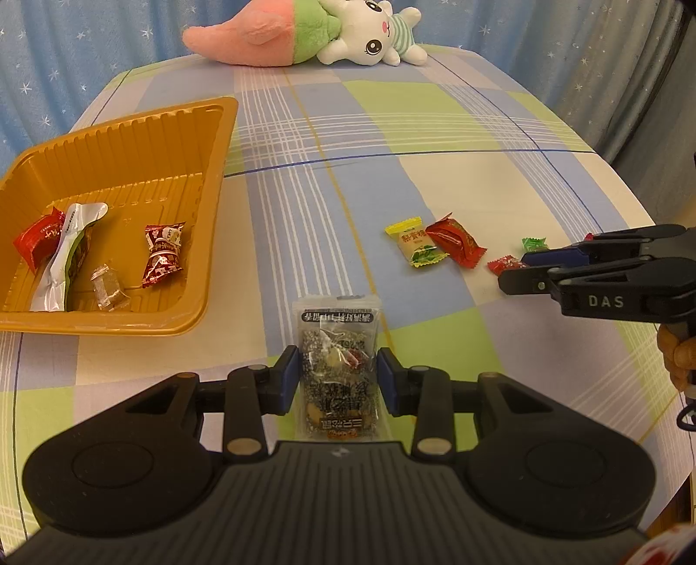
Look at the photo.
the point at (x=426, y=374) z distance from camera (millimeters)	99
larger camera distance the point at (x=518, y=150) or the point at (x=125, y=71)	point at (x=125, y=71)
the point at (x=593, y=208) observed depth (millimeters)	303
